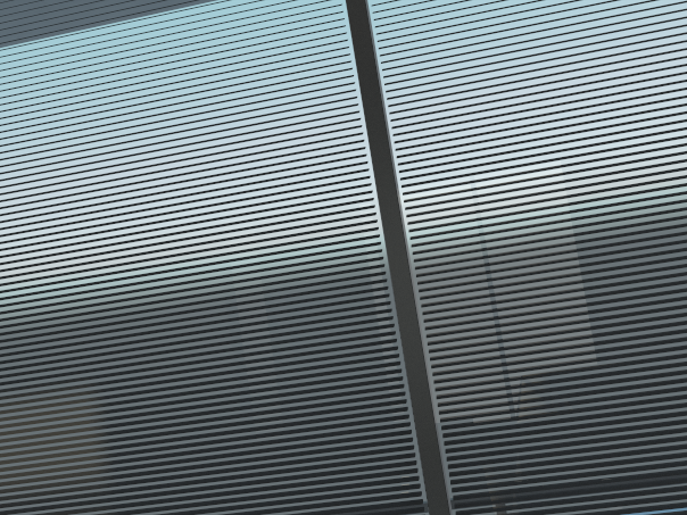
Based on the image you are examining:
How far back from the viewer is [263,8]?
2572mm

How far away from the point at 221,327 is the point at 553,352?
2.69 ft

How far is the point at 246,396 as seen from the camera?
2.58 metres

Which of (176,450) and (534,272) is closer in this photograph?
(534,272)

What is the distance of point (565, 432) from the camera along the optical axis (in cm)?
241

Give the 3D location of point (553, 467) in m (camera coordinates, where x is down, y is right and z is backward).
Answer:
(0.49, 0.49, -2.41)

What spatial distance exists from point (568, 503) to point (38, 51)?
1.78m

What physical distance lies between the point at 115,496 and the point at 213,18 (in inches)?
49.8

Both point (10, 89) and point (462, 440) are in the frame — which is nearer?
point (462, 440)

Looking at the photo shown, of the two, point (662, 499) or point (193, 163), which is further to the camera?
point (193, 163)

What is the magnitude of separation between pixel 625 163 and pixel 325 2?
2.76 feet

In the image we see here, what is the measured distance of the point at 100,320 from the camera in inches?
104

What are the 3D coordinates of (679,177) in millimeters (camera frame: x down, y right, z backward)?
(-186, 782, -2357)

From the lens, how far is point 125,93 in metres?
2.64

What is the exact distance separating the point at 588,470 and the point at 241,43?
1351 millimetres

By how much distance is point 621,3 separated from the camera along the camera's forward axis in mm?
2384

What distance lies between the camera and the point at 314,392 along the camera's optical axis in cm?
254

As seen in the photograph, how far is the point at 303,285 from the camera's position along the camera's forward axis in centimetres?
252

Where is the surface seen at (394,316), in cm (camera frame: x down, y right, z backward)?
(14, 12, -251)

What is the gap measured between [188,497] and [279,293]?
560 millimetres

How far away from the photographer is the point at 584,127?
2.40m
